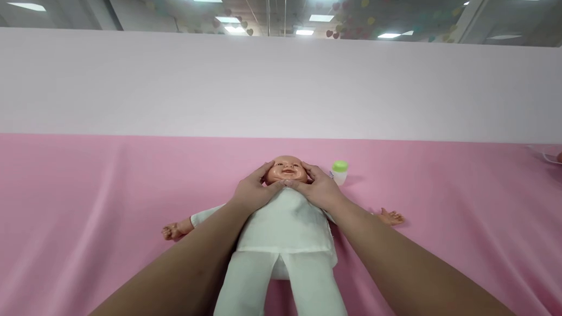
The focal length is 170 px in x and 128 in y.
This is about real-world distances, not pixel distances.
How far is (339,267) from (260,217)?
0.576 ft

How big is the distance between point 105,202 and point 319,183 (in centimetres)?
53.0

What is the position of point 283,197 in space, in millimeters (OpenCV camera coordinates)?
(6, 110, 358)

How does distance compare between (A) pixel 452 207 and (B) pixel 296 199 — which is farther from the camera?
(A) pixel 452 207

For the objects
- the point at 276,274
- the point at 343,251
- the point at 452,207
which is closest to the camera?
the point at 276,274

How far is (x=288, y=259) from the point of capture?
0.249 meters

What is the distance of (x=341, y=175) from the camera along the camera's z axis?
460mm

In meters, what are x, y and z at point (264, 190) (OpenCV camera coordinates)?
(-0.032, 0.086, 0.349)

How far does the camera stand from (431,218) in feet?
1.257

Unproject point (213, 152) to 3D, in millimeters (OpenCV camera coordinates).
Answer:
(-281, -28, 740)

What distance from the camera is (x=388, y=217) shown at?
35.4 cm

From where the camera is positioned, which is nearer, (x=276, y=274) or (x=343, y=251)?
(x=276, y=274)

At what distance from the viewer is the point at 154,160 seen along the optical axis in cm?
66.7

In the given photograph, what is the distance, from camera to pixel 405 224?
369 millimetres

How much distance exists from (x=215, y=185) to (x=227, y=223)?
0.919ft

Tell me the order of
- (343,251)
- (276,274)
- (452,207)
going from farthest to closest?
(452,207), (343,251), (276,274)

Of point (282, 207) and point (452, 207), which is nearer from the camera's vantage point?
point (282, 207)

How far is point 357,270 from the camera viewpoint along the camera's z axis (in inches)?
11.41

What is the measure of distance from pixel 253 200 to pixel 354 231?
186mm

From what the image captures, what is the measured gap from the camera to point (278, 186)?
374 millimetres

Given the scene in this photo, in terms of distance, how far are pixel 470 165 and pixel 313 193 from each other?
693 mm

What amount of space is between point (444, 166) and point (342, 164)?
1.488 feet

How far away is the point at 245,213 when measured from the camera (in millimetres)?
324
